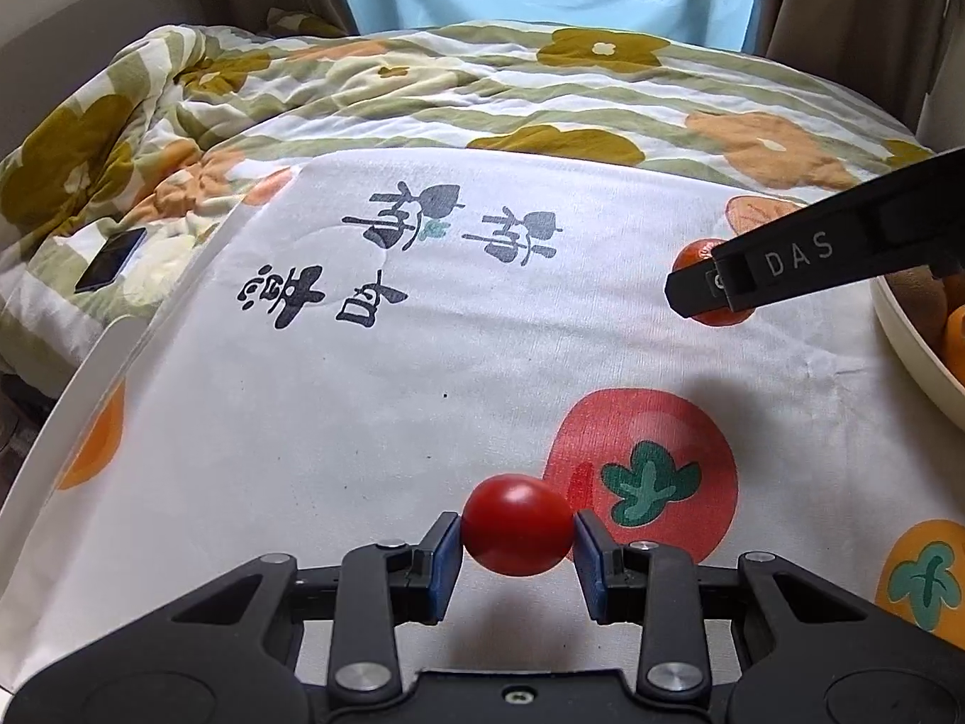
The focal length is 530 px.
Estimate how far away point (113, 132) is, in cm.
61.8
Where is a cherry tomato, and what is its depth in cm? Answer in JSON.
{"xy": [518, 535], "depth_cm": 13.4}
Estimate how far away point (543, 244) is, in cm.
27.7
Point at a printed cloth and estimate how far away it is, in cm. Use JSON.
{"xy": [386, 396], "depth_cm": 22.0}
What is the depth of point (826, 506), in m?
0.187
